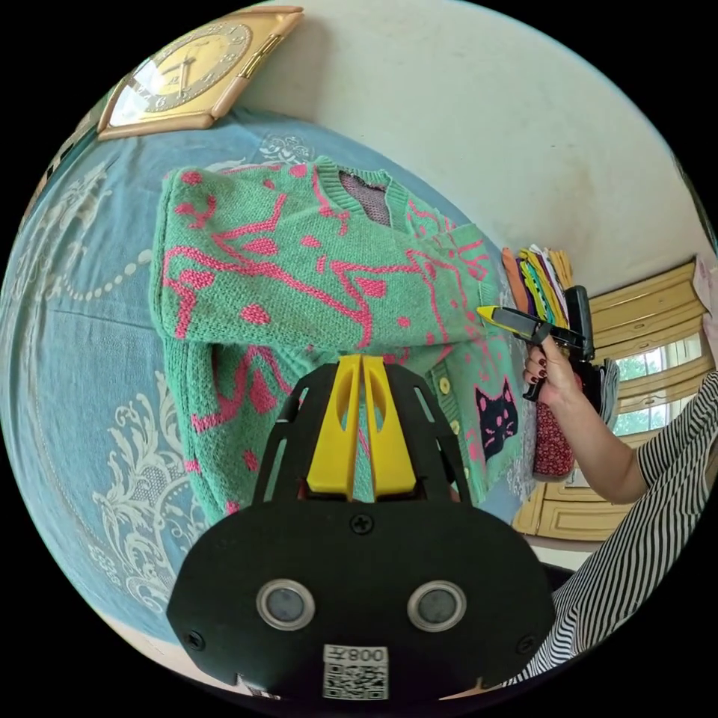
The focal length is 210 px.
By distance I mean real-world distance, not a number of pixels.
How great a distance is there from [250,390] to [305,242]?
0.220 metres

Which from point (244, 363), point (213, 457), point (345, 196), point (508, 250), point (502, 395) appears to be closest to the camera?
point (213, 457)

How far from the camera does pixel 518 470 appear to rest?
612 millimetres

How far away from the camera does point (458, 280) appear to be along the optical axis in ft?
1.440

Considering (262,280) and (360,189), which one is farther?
(360,189)

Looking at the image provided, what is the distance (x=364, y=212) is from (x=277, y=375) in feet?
1.214

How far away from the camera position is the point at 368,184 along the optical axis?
400 millimetres

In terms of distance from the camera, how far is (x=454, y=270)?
441mm

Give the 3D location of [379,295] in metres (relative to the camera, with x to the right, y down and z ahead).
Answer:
(0.027, -0.106, 0.304)

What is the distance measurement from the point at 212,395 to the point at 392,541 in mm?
204

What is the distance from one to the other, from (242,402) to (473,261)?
2.234ft

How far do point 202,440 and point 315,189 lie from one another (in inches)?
17.60

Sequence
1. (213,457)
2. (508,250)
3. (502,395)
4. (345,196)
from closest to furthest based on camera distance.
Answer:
(213,457)
(345,196)
(502,395)
(508,250)

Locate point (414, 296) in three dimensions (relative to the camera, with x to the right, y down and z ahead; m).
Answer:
(0.090, -0.116, 0.337)

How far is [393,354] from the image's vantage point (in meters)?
0.326

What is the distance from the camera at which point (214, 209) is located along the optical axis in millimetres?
204

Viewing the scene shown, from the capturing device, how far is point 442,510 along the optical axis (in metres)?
0.049

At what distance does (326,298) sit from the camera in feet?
0.856

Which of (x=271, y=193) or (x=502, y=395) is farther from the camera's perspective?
(x=502, y=395)

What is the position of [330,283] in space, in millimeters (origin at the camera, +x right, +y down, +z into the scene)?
(-42, -111, 270)

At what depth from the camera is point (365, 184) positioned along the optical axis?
15.75 inches

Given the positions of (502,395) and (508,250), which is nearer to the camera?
(502,395)

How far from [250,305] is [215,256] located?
0.258 feet
